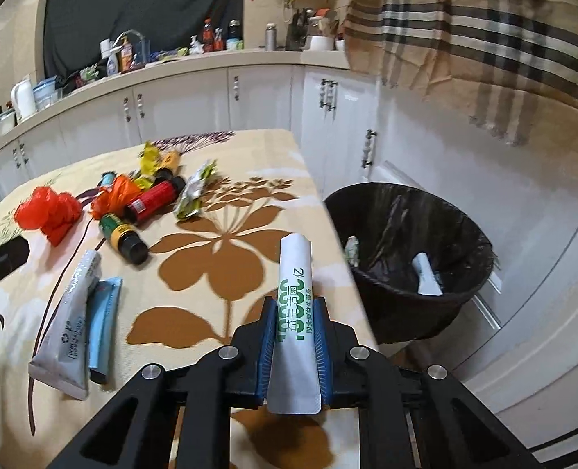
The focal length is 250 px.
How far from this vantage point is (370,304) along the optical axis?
27.9cm

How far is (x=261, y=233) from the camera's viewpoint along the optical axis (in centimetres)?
20.6

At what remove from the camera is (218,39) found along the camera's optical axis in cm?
124.4

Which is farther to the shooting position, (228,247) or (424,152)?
(424,152)

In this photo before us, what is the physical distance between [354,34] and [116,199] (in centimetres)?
61.9

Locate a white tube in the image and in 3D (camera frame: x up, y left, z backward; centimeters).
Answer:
(428, 276), at (-6.8, -23.1, -37.0)

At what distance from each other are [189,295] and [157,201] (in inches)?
4.66

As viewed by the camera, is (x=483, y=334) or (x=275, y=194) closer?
(x=275, y=194)

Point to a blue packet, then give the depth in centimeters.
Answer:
(104, 319), 12.5 centimeters

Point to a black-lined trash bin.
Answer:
(413, 241)

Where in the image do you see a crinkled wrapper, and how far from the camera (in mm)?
(194, 188), 243 mm

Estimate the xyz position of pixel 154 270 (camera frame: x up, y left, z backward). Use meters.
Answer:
(-0.027, 0.104, -0.174)

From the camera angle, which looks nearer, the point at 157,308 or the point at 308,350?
the point at 308,350

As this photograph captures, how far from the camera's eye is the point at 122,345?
12.4 centimetres

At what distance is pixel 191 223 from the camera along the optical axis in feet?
0.718

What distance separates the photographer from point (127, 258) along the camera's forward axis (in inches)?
6.87

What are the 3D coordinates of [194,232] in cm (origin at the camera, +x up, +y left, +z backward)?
(0.2, 8.2, -20.9)

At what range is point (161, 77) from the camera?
0.854 metres

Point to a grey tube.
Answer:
[69,319]

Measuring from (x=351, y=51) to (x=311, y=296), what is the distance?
0.621 metres

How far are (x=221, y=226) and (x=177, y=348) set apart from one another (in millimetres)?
114

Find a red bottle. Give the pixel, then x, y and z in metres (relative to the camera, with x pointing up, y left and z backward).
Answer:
(155, 198), at (0.037, 0.132, -0.224)

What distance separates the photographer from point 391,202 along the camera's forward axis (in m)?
0.446
